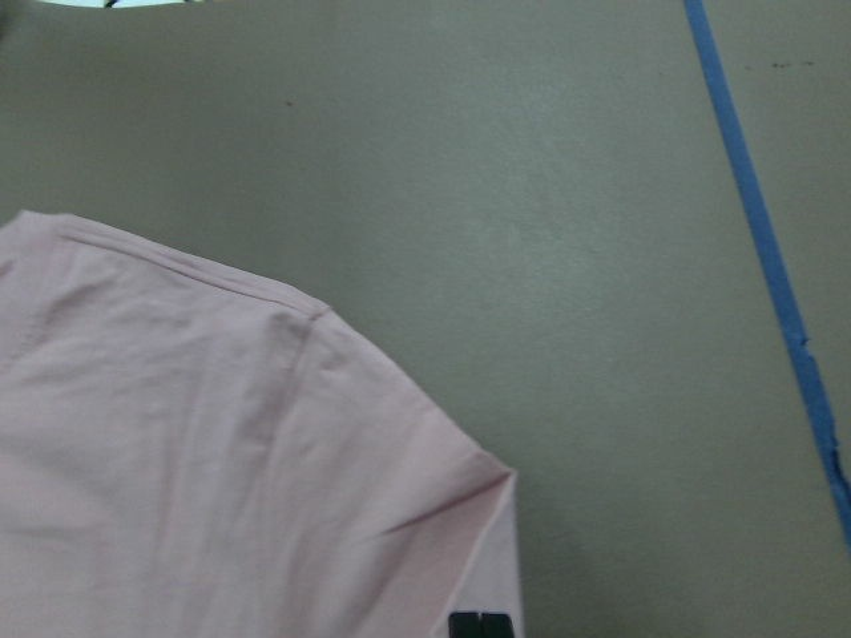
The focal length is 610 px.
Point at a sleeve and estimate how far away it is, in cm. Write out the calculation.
Position in the image: (391, 537)
Edge pixels: (269, 473), (516, 473)
Span in pixels = 516 - 269 = 247 px
Actual span ≈ 9.7 cm
Distance from the camera = focal length · actual span / span in pixels = 610 · 9.7 / 247 = 24.0 cm
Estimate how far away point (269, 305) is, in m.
0.270
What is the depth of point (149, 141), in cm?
30.9
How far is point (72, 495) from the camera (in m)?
0.242
